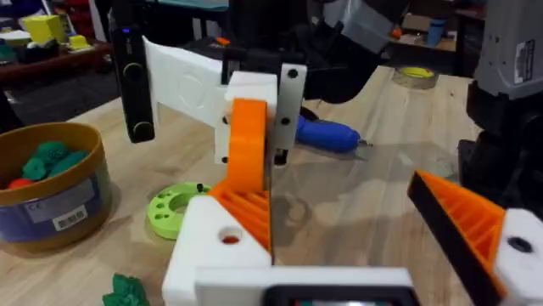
Is the spot at pixel (182, 206) set back farther from the camera than the spot at pixel (316, 140)?
1. Yes
2. No
Answer: 2
Where along the depth axis is the spot at pixel (193, 155), counting from the camera?
1. 512 mm
2. 1005 mm
Answer: 1
Depth of the spot at pixel (55, 25) from the viewer?
1. 4835 mm
2. 2599 mm
3. 8995 mm
4. 1397 mm
Answer: 4
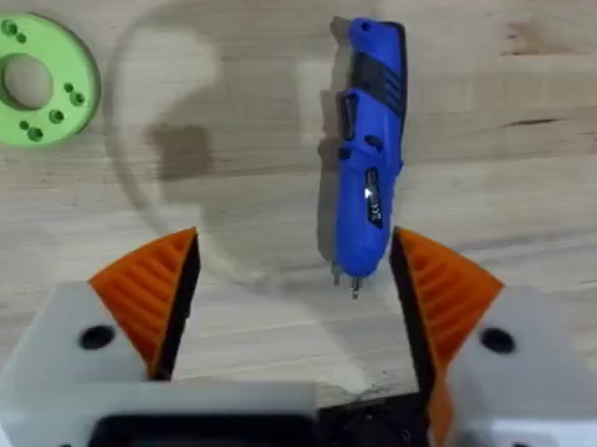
Is the spot at pixel (474, 160) set back farther from the camera than the spot at pixel (90, 58)?
1. No
2. Yes
Answer: 2
Where along the depth axis is the spot at pixel (565, 207), counting from the camera?
1. 229 mm
2. 460 mm
Answer: 2
Depth of the spot at pixel (248, 196) from the viewer?
1. 964 mm
2. 604 mm
3. 379 mm
Answer: 3
